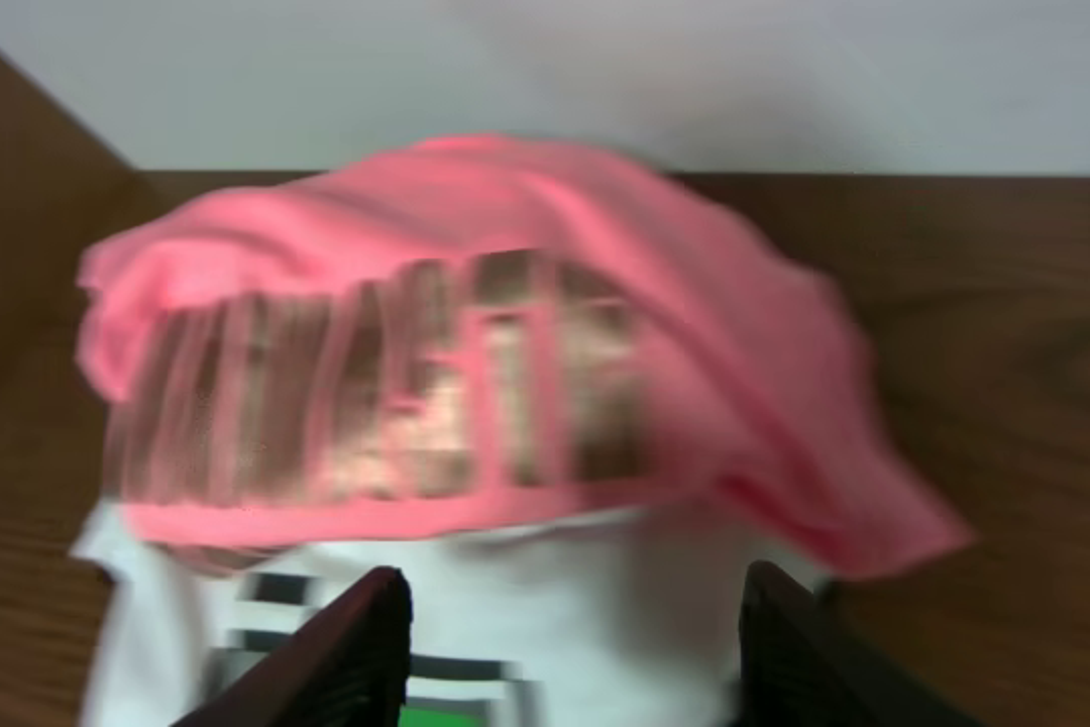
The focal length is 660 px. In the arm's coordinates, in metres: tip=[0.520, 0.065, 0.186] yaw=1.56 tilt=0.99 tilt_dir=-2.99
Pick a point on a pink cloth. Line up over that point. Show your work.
Pink cloth: at (768, 417)
Spot straight below the gripper: (641, 660)
Offset right in the image: about 0.042 m
Offset up in the image: about 0.063 m
Image right, in the arm's axes = (cos(yaw), sin(yaw)) = (cos(1.56), sin(1.56)) = (0.011, 1.000)
Image up, in the arm's axes = (-sin(yaw), cos(yaw)) = (-1.000, 0.011)
Move = offset right * image right + offset up * image up = 0.042 * (0.011, 1.000) + 0.063 * (-1.000, 0.011) = (-0.063, 0.043) m
Goal = tip + move = (0.520, 0.065) + (-0.063, 0.043) = (0.457, 0.108) m
Length of the move = sqrt((-0.063)^2 + 0.043^2) = 0.076 m
Lined up already (within 0.02 m)? 0.076 >= 0.02, so no
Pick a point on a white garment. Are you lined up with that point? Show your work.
White garment: at (580, 606)
Spot straight below the gripper: (641, 660)
Offset right in the image: about -0.016 m
Offset up in the image: about 0.014 m
Image right, in the arm's axes = (cos(yaw), sin(yaw)) = (cos(1.56), sin(1.56)) = (0.011, 1.000)
Image up, in the arm's axes = (-sin(yaw), cos(yaw)) = (-1.000, 0.011)
Move = offset right * image right + offset up * image up = -0.016 * (0.011, 1.000) + 0.014 * (-1.000, 0.011) = (-0.014, -0.016) m
Goal = tip + move = (0.520, 0.065) + (-0.014, -0.016) = (0.506, 0.049) m
Length of the move = sqrt((-0.014)^2 + (-0.016)^2) = 0.021 m
Lined up (within 0.02 m)? 0.021 >= 0.02, so no
